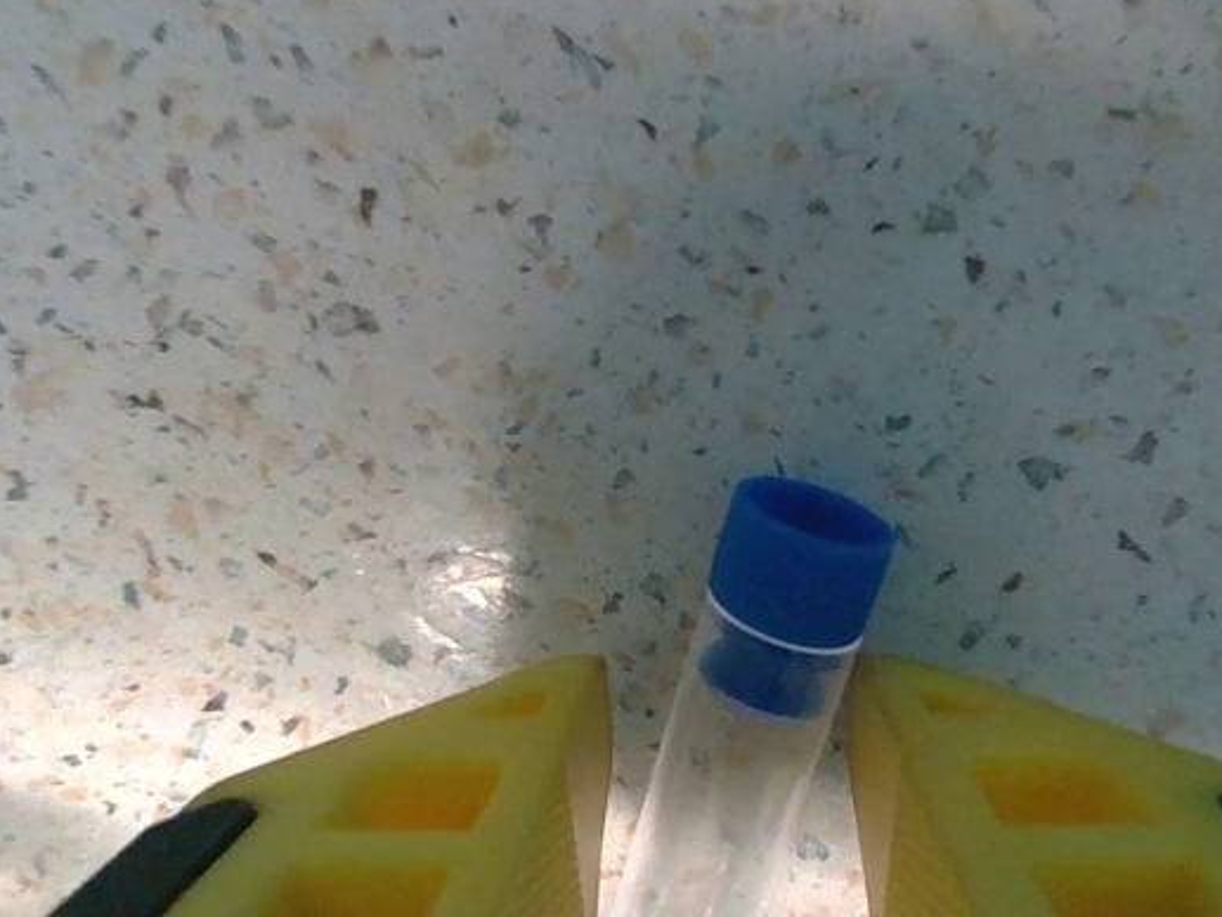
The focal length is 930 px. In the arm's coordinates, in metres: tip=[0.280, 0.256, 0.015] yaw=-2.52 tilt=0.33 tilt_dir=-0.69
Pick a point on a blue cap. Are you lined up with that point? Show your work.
Blue cap: at (788, 599)
Where the gripper would land: (728, 702)
Offset right in the picture ~ 0.006 m
Offset up in the picture ~ 0.014 m
Picture right, in the arm's axes = (cos(yaw), sin(yaw)) = (cos(-2.52), sin(-2.52)) = (-0.813, -0.582)
Picture up, in the arm's axes = (-sin(yaw), cos(yaw)) = (0.582, -0.813)
Move = offset right * picture right + offset up * picture up = 0.006 * (-0.813, -0.582) + 0.014 * (0.582, -0.813) = (0.003, -0.015) m
Goal = tip + move = (0.280, 0.256) + (0.003, -0.015) = (0.283, 0.241) m
Distance to move = sqrt(0.003**2 + (-0.015)**2) = 0.015 m
Lined up (within 0.02 m)? 0.015 < 0.02, so yes
